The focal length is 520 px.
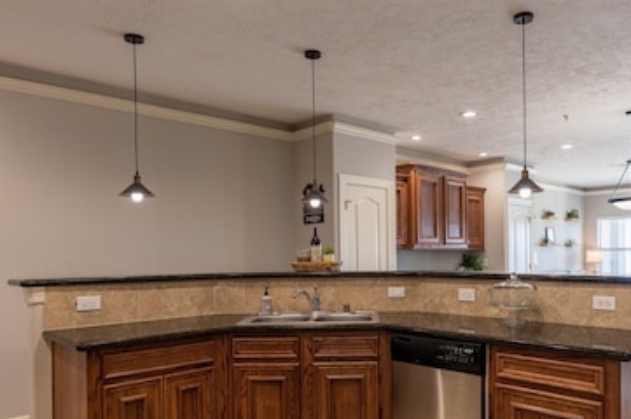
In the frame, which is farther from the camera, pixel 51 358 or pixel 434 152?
pixel 434 152

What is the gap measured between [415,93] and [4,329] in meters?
3.79

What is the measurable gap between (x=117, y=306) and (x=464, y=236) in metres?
5.18

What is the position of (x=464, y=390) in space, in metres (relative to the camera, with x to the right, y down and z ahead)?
(0.77, 0.94, 2.56)

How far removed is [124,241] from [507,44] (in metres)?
3.50

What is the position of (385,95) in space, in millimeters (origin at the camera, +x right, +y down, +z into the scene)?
(646, -1009, 4753)

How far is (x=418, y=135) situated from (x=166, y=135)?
2.84 meters

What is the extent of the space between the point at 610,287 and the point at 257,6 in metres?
2.54

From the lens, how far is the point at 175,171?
16.8ft

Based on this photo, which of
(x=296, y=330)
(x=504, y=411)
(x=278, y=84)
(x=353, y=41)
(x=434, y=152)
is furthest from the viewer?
(x=434, y=152)

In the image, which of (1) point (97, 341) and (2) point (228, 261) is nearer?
(1) point (97, 341)

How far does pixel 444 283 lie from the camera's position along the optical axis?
3.42m

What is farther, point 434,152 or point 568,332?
point 434,152

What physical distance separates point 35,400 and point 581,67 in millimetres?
4293

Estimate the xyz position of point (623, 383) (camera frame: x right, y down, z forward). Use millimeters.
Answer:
(1303, 734, 2000)

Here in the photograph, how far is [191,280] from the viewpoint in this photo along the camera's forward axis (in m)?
3.60

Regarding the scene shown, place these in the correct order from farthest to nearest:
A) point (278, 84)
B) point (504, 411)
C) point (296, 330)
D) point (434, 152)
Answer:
point (434, 152), point (278, 84), point (296, 330), point (504, 411)

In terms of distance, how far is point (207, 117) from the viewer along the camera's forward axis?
5.34 metres

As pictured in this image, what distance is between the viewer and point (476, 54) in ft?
12.4

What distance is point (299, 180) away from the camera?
582 cm

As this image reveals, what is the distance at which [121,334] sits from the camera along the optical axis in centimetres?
289

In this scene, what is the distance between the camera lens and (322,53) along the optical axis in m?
3.87

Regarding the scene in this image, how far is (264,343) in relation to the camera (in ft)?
10.2
